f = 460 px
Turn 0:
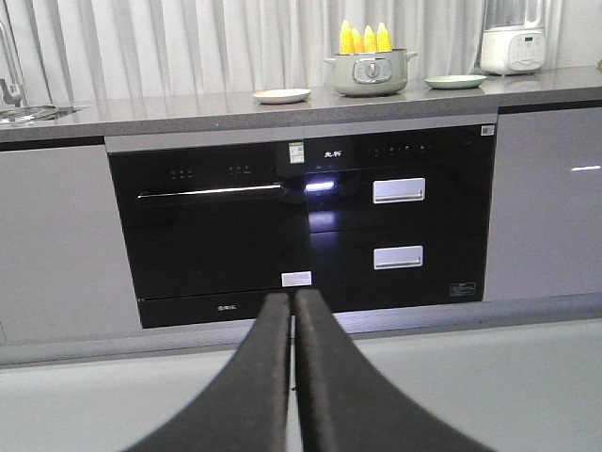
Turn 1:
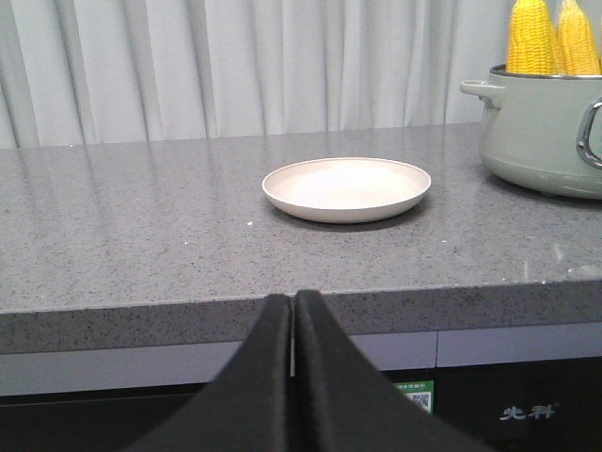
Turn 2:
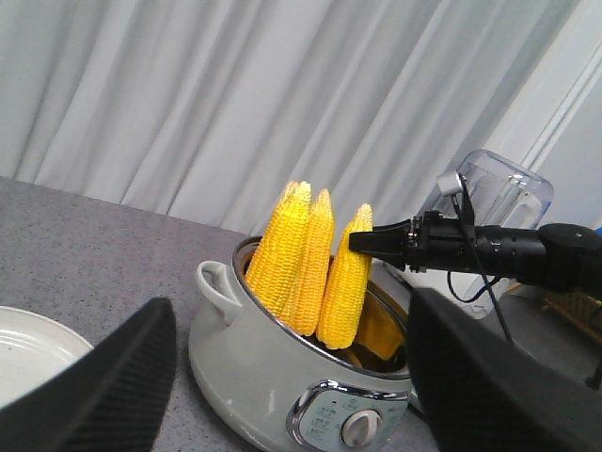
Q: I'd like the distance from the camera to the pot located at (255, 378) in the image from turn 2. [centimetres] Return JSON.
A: {"estimate_cm": 42}
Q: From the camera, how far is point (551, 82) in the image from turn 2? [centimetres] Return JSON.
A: {"estimate_cm": 108}
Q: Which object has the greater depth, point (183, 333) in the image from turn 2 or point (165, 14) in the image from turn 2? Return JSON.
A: {"estimate": "point (165, 14) in the image from turn 2"}
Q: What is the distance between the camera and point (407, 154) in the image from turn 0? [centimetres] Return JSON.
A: {"estimate_cm": 145}
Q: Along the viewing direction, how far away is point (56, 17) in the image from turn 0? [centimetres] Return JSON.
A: {"estimate_cm": 183}
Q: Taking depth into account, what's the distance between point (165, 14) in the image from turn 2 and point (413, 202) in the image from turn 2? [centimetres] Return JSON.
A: {"estimate_cm": 68}
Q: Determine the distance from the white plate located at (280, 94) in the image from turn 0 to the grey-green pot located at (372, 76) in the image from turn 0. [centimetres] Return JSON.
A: {"estimate_cm": 33}
